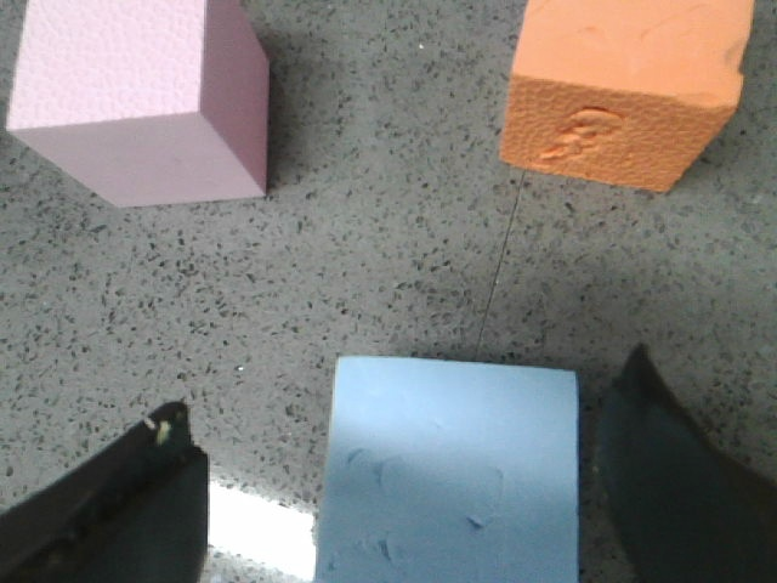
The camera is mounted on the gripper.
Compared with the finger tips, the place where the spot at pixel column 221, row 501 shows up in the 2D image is lower.
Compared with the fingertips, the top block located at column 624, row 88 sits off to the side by 62 millimeters to the right.
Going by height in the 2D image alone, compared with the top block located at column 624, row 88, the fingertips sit lower.
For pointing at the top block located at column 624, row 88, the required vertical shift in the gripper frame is up.
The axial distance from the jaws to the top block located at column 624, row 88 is 73 millimeters.
